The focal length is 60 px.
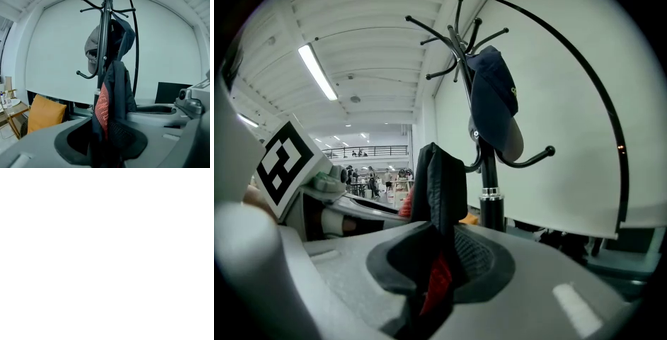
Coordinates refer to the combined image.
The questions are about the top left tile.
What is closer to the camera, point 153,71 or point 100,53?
point 100,53

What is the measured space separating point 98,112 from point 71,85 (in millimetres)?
649

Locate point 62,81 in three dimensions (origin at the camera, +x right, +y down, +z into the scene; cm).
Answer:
(-46.9, -3.2, 63.8)

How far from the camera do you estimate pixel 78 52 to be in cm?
60.9

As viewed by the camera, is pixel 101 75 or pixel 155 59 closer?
pixel 101 75

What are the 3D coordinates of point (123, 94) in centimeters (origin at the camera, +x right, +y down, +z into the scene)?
(3.1, 1.7, 10.2)

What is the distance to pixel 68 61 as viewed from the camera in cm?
62.1

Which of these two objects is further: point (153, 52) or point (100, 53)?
point (153, 52)

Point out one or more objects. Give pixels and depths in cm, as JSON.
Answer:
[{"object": "garment", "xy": [112, 106], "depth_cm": 10.0}]

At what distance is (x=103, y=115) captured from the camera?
91mm

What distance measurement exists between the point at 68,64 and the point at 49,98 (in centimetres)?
54.5

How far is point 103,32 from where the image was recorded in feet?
0.70

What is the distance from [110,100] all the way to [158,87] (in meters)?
0.48

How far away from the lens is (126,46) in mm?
203

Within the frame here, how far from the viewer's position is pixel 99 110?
0.09 meters

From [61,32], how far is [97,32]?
0.78m

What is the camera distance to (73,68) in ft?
2.04

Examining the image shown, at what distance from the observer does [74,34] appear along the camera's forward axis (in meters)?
0.60
